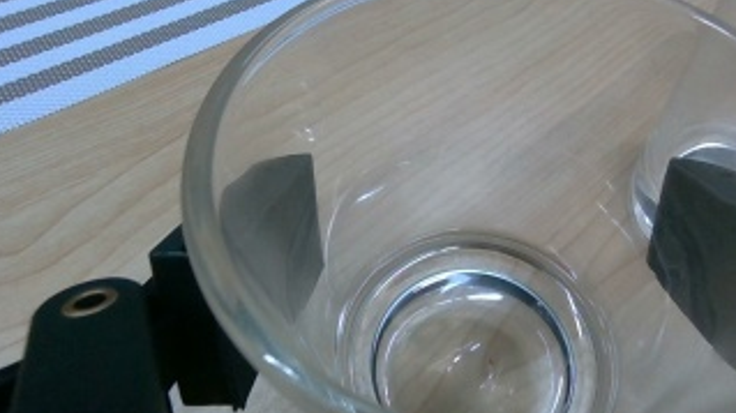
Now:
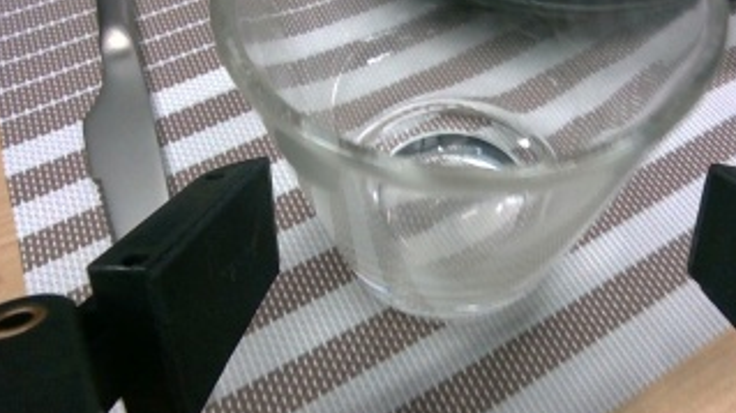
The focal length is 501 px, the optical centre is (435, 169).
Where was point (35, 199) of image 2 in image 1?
out of view
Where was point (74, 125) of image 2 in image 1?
out of view
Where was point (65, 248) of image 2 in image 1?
out of view
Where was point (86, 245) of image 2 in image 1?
out of view
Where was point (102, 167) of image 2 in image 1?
out of view
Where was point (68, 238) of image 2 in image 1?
out of view
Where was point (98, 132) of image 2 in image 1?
out of view
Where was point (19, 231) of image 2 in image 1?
out of view
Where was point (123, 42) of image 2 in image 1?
out of view
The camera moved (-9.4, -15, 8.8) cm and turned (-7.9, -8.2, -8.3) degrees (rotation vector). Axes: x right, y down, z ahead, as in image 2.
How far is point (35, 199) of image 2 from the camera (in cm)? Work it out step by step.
Same point in image 1: out of view, so can't triangulate
Depth ≈ 14.9 cm
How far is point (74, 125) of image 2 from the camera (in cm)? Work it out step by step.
Same point in image 1: out of view, so can't triangulate
Depth ≈ 16.2 cm
